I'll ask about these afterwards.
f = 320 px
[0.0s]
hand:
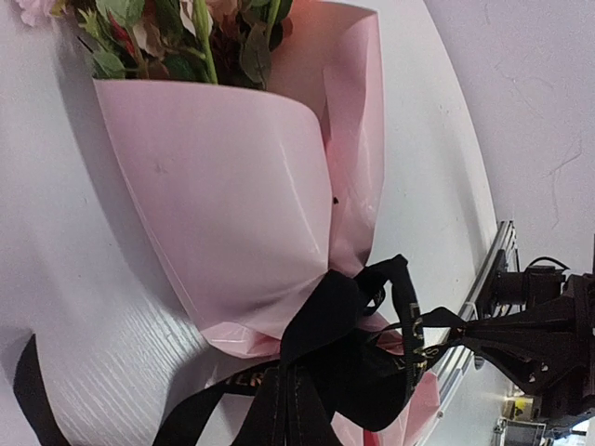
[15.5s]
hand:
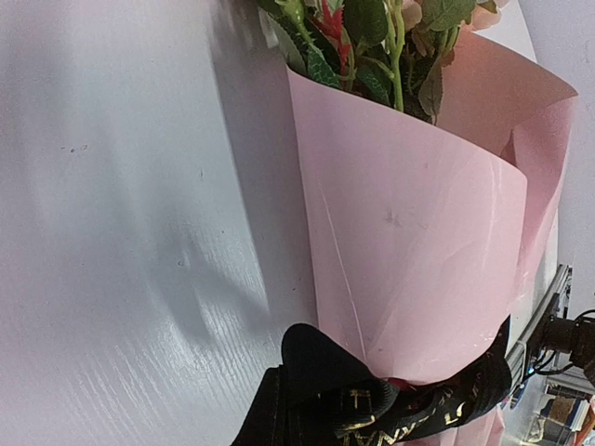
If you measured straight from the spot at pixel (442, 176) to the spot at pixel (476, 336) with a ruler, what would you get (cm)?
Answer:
7.3
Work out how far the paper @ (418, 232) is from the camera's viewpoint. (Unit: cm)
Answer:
9.5
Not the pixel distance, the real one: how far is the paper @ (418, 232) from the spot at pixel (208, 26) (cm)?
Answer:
13.4
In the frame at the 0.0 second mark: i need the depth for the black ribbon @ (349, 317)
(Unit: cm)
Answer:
11.5
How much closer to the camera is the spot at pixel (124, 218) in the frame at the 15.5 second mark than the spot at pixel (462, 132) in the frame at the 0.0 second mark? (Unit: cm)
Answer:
38.0
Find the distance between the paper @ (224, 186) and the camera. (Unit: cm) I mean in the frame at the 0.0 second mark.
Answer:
11.0
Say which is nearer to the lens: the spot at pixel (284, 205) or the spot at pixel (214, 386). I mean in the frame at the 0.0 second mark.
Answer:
spot at pixel (284, 205)
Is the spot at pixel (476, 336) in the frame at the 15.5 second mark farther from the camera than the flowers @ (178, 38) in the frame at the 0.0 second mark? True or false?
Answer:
False.
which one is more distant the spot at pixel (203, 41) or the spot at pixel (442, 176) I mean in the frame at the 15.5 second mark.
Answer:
spot at pixel (203, 41)
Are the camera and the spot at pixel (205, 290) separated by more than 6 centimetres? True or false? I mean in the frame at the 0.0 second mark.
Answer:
True.
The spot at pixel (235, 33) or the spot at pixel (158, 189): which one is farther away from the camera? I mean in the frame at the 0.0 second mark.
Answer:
spot at pixel (235, 33)
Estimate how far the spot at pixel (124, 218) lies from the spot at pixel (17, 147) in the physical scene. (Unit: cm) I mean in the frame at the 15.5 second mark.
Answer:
5.8
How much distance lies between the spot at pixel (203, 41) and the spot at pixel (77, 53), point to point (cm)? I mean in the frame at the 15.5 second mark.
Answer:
6.0
